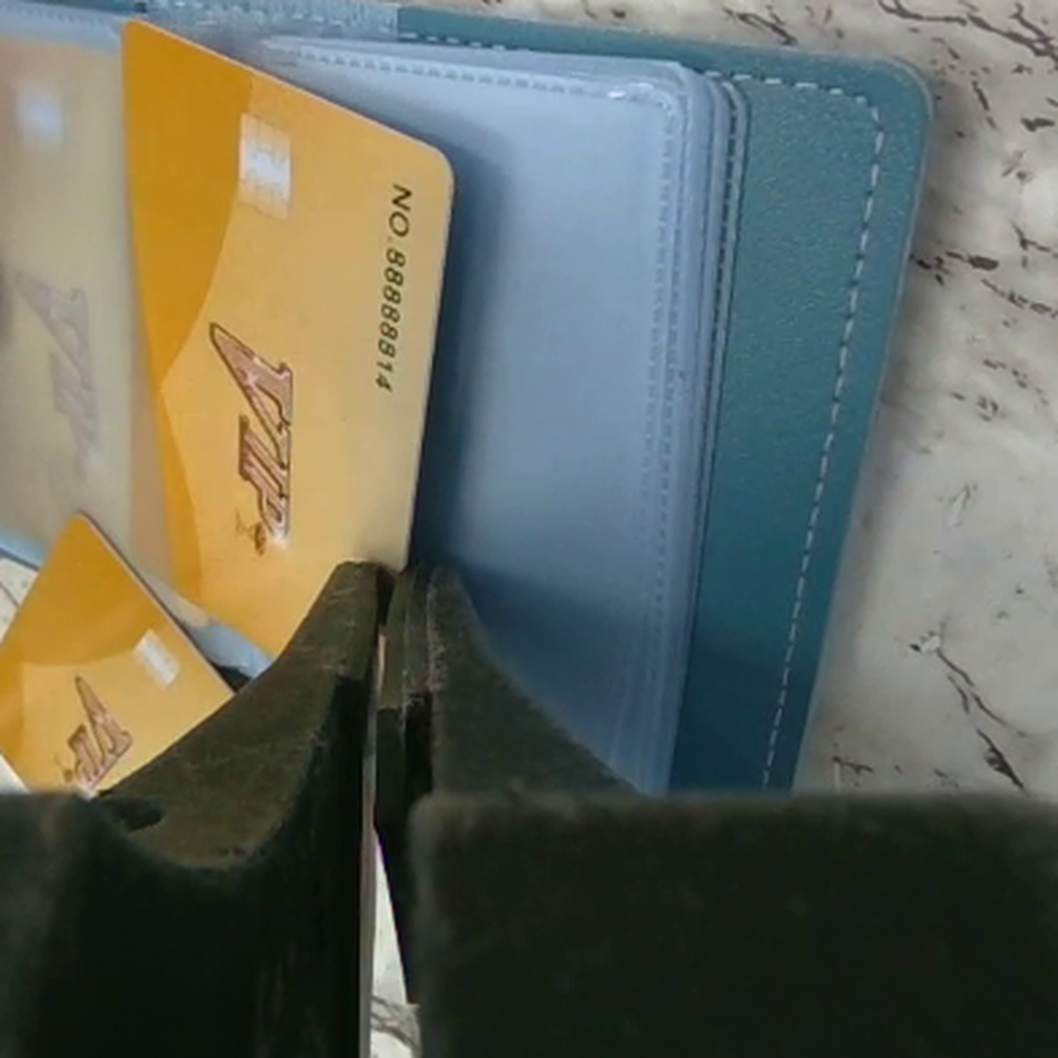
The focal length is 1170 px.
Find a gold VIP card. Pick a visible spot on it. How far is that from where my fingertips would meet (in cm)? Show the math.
Where the fingertips would meet: at (398, 584), depth ≈ 14.9 cm
Gold VIP card: at (20, 95), depth ≈ 16.0 cm
Forward = object depth - fingertip depth = 16.0 - 14.9 = 1.1 cm
Right of the fingertips ≈ -5.3 cm
Down from the fingertips ≈ -6.6 cm
Total distance = sqrt(forward^2 + right^2 + down^2) = sqrt(1.1^2 + (-5.3)^2 + (-6.6)^2) = 8.5 cm
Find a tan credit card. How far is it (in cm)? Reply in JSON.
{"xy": [288, 197], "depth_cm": 13.3}
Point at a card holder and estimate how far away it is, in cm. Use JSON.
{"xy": [683, 702], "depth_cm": 13.6}
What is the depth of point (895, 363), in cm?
11.6
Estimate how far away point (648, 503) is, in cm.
12.8
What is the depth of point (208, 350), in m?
0.15
